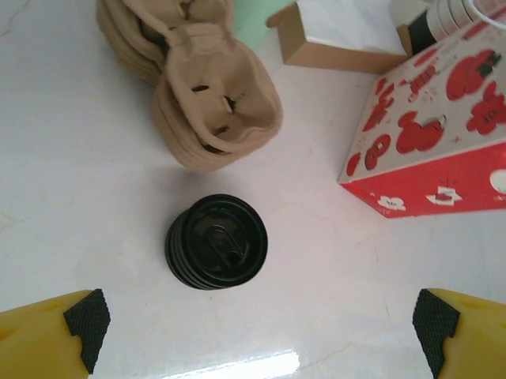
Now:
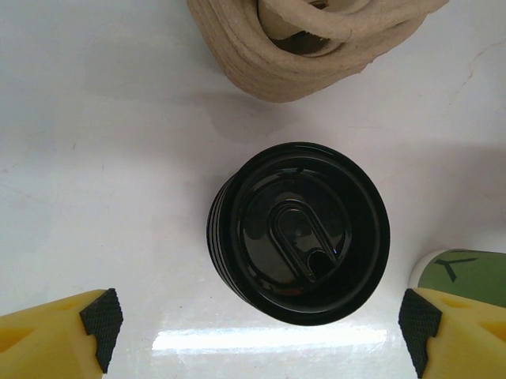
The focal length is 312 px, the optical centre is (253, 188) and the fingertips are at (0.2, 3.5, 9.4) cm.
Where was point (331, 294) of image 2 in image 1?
[240, 272]
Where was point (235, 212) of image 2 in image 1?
[188, 232]
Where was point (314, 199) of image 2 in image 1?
[228, 224]
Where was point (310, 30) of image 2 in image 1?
[221, 149]
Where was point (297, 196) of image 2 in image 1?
[219, 223]
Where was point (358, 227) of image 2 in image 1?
[252, 238]
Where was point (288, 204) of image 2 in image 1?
[214, 228]
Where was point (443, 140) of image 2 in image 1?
[300, 189]
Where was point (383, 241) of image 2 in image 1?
[264, 244]
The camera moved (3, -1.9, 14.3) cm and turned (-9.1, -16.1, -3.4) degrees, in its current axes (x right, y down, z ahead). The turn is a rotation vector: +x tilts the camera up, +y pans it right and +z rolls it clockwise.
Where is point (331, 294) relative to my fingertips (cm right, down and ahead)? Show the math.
In image 1: (240, 272)
Lens distortion: small
Without the rotation = (240, 272) rotated by (9.1, 16.1, 3.4) degrees = (325, 224)
Shift in y = 224 − 294 = -70 px
Pixels from centre = 224 − 188 = 36 px
Depth = (focal length × move down − pixels from centre × move ahead) / shift = (312 × (-1.9) − 36 × 14.3) / (-70) = (-592.8 − 514.8) / (-70) = -1107.6 / (-70) = 15.8 cm
Right of the camera = (x − centre x) × depth / focal length = (331 − 253) × 15.8 / 312 = 4.0 cm
Down from the camera = (y − centre y) × depth / focal length = (294 − 188) × 15.8 / 312 = 5.4 cm
From the fingertips = (right, down, depth) − fingertips = (4.0, 5.4, 15.8) − (0.2, 3.5, 9.4) = (3.8, 1.9, 6.4) cm
Between the fingers? no
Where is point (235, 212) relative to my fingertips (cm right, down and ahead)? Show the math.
In image 1: (188, 232)
Lens distortion: small
Without the rotation = (188, 232) rotated by (9.1, 16.1, 3.4) degrees = (276, 180)
Shift in x = 276 − 235 = 41 px
Pixels from centre = 276 − 253 = 23 px
Depth = (focal length × move right − pixels from centre × move ahead) / shift = (312 × 3 − 23 × 14.3) / 41 = (936 − 328.9) / 41 = 607.1 / 41 = 14.8 cm
Right of the camera = (x − centre x) × depth / focal length = (235 − 253) × 14.8 / 312 = -0.9 cm
Down from the camera = (y − centre y) × depth / focal length = (212 − 188) × 14.8 / 312 = 1.1 cm
From the fingertips = (right, down, depth) − fingertips = (-0.9, 1.1, 14.8) − (0.2, 3.5, 9.4) = (-1.1, -2.4, 5.4) cm
Between the fingers? no
